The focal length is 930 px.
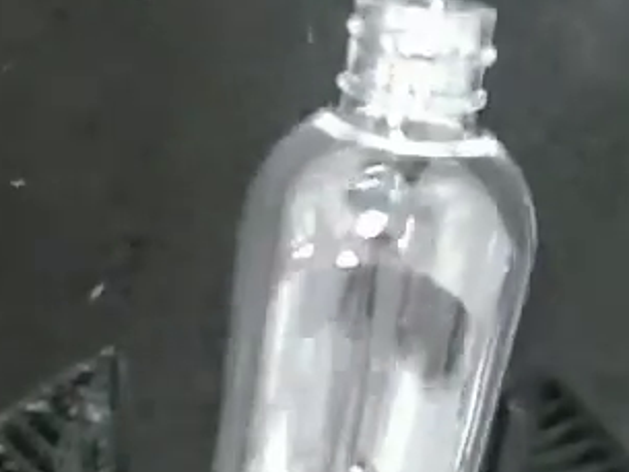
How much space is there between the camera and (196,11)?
150mm

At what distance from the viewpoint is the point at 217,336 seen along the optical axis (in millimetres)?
172

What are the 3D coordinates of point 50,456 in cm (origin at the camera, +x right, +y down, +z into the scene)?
(-3.1, 2.6, 10.8)

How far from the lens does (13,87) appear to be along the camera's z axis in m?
0.15

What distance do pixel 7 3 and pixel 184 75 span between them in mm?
31

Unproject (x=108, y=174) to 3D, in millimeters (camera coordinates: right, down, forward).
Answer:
(-36, -11, 159)

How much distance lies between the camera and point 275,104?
15.7cm

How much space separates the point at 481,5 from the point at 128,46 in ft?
0.18

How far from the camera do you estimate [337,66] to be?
155 mm

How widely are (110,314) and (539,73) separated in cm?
8.4

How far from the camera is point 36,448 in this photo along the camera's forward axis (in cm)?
10.9

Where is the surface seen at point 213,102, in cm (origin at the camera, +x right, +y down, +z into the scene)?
(-1.7, -2.2, 15.6)

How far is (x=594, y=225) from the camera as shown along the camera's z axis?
0.17 metres

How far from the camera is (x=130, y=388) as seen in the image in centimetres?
17.5

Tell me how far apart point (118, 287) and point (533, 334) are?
7.5 centimetres

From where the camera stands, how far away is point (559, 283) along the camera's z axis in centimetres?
17.2
